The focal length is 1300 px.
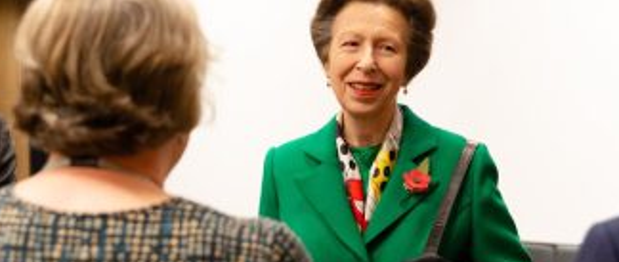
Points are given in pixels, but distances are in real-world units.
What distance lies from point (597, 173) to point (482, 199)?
212 cm

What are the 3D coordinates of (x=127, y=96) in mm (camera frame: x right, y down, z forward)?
(-201, -38, 1428)

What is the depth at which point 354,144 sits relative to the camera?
2775mm

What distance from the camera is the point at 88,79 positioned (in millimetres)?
1426

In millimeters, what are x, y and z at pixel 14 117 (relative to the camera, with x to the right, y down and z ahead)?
(-343, -16, 1498)

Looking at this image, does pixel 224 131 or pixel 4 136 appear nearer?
pixel 4 136

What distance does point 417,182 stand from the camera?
102 inches

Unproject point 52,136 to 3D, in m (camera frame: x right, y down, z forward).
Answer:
(-0.29, 0.01, 1.44)

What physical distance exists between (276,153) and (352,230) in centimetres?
29

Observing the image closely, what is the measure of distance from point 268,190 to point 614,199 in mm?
2149

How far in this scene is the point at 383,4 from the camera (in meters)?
2.76

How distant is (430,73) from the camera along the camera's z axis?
484cm

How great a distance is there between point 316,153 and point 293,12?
2.07m

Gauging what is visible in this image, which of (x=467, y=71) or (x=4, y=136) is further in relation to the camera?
(x=467, y=71)

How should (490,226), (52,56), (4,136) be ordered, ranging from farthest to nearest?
(4,136)
(490,226)
(52,56)

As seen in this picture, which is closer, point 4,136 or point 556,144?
point 4,136

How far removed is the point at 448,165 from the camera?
104 inches

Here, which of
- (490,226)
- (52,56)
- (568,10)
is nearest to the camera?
(52,56)

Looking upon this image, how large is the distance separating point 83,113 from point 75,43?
8 centimetres

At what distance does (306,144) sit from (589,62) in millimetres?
2108

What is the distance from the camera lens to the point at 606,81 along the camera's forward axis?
181 inches

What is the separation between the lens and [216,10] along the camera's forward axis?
4.81m

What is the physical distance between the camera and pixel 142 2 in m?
1.46
